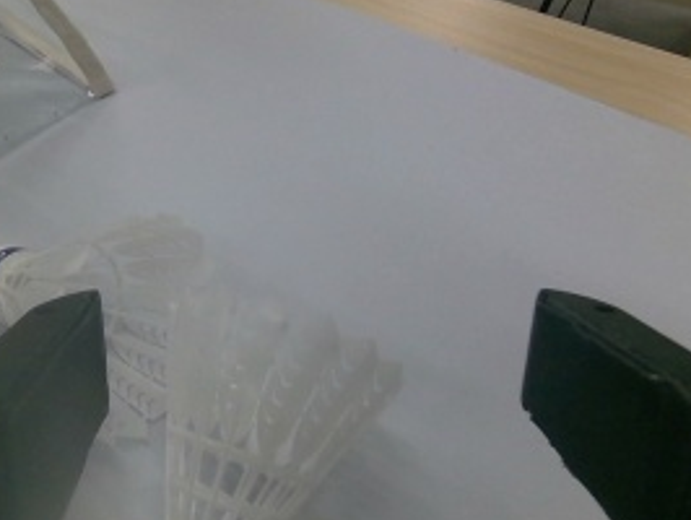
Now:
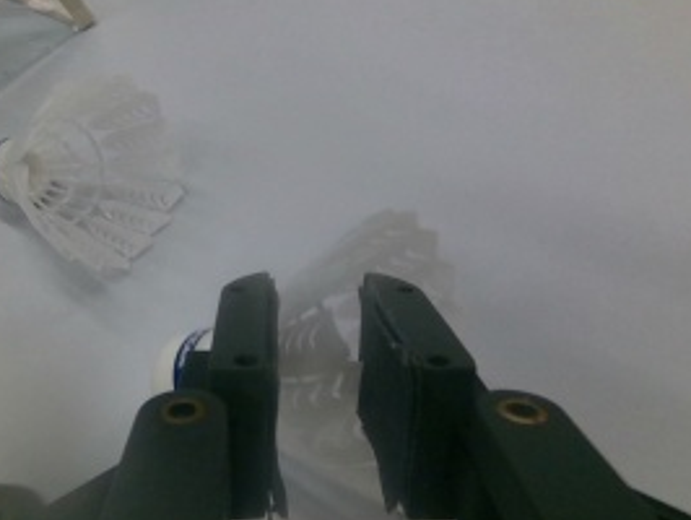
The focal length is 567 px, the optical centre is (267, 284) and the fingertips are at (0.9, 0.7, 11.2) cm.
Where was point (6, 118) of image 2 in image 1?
[2, 196]
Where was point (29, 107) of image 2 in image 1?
[32, 190]
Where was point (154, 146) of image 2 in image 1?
[185, 281]
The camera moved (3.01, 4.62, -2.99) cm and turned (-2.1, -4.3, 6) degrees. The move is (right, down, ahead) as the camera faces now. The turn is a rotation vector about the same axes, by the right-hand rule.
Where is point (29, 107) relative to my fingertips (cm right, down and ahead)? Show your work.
In image 1: (32, 190)
Lens distortion: small
Corrected for the turn = (32, 190) rotated by (2.1, 4.3, -6) degrees = (70, 194)
Parallax in y = 194 − 107 = 87 px
Pixels from centre = 194 − 284 = -90 px
Depth = (focal length × move down − pixels from centre × move ahead) / parallax = (567 × 4.62 − (-90) × (-2.99)) / 87 = (2619.54 − 269.1) / 87 = 2350.44 / 87 = 27.0 cm
Right of the camera = (x − centre x) × depth / focal length = (29 − 267) × 27.0 / 567 = -11.3 cm
Down from the camera = (y − centre y) × depth / focal length = (107 − 284) × 27.0 / 567 = -8.4 cm
From the fingertips = (right, down, depth) − fingertips = (-11.3, -8.4, 27.0) − (0.9, 0.7, 11.2) = (-12.2, -9.1, 15.8) cm
Between the fingers? no
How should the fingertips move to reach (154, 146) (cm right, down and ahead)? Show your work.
In image 1: (185, 281)
Lens distortion: small
Corrected for the turn = (185, 281) rotated by (2.1, 4.3, -6) degrees = (227, 267)
Parallax in y = 267 − 146 = 121 px
Pixels from centre = 267 − 284 = -17 px
Depth = (focal length × move down − pixels from centre × move ahead) / parallax = (567 × 4.62 − (-17) × (-2.99)) / 121 = (2619.54 − 50.83) / 121 = 2568.71 / 121 = 21.2 cm
Right of the camera = (x − centre x) × depth / focal length = (154 − 267) × 21.2 / 567 = -4.2 cm
Down from the camera = (y − centre y) × depth / focal length = (146 − 284) × 21.2 / 567 = -5.2 cm
From the fingertips = (right, down, depth) − fingertips = (-4.2, -5.2, 21.2) − (0.9, 0.7, 11.2) = (-5.1, -5.9, 10.0) cm
Between the fingers? no
